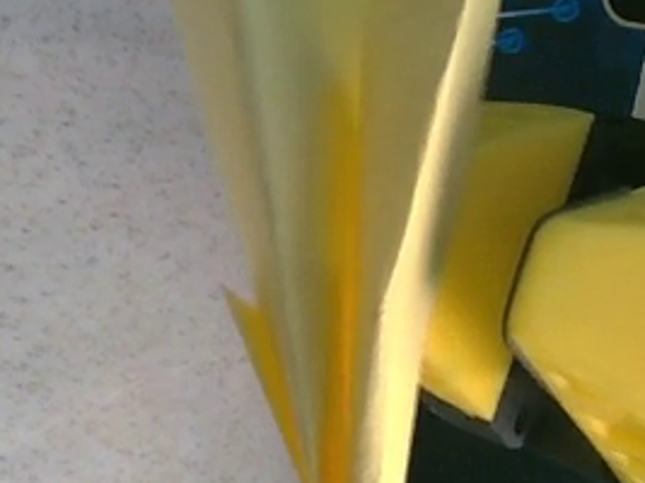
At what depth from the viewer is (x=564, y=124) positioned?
0.16 m

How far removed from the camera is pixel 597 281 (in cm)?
10.9

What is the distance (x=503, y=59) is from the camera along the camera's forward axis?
2.203 ft

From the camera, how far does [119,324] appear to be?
38.0 cm

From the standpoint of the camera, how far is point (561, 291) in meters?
0.11

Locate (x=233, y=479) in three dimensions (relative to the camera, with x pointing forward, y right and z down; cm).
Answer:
(46.5, -4.4, 11.9)

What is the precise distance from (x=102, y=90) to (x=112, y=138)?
19mm

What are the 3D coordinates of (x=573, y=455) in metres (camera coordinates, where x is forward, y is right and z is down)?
(0.178, 0.048, 0.041)

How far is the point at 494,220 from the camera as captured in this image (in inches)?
5.96

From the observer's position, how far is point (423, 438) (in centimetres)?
72.0

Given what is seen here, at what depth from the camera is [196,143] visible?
0.44 meters

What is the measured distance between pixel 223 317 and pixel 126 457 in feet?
0.33

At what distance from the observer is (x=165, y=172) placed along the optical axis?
41.7 cm

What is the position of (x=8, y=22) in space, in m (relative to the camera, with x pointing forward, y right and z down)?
(0.327, -0.107, -0.074)
